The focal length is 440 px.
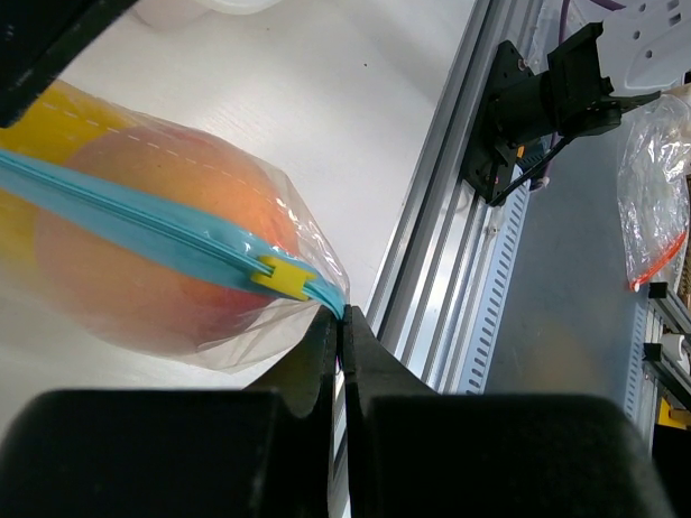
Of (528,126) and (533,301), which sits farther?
(533,301)

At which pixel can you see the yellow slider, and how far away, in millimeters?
(283, 277), 116 millimeters

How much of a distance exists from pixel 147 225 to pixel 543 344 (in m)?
0.50

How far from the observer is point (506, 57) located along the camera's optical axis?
1.649 ft

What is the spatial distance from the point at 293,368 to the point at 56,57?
71mm

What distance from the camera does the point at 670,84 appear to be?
1.091 ft

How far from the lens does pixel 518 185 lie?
0.47 m

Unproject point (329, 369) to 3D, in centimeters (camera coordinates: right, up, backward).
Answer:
(-0.3, -2.3, -9.2)

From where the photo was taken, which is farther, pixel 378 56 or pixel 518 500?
pixel 378 56

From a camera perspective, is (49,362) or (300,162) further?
(300,162)

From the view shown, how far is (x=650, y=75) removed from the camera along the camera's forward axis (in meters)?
0.33

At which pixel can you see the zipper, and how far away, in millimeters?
(123,212), 107 millimeters

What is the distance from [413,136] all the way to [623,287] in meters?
0.48

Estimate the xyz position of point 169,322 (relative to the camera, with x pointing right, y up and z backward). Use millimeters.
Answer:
(-48, -17, -119)

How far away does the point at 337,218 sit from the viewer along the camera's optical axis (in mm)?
345

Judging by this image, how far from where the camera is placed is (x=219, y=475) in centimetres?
2.9

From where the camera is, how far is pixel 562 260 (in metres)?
0.56

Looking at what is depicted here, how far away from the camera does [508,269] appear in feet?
1.58

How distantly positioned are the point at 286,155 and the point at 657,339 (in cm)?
74.7
